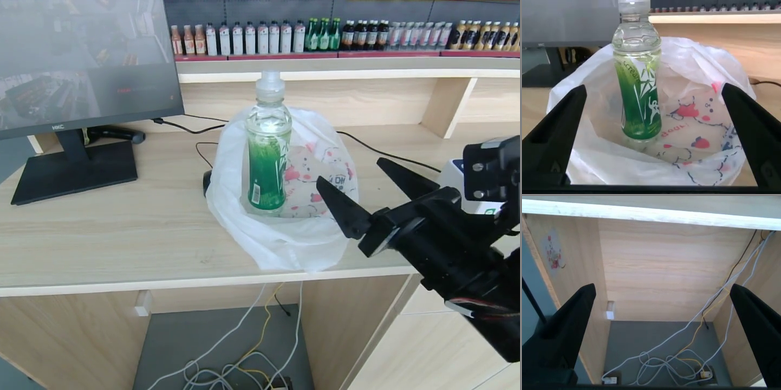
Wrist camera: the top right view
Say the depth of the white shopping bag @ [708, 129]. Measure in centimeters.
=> 31.3 centimetres
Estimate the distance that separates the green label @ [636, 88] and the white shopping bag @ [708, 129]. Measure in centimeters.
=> 16.6 centimetres
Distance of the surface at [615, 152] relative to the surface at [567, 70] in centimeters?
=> 42.4 centimetres
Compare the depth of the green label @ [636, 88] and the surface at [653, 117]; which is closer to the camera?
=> the green label @ [636, 88]
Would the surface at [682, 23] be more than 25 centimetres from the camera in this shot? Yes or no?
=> yes
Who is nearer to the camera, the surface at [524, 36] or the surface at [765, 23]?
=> the surface at [765, 23]
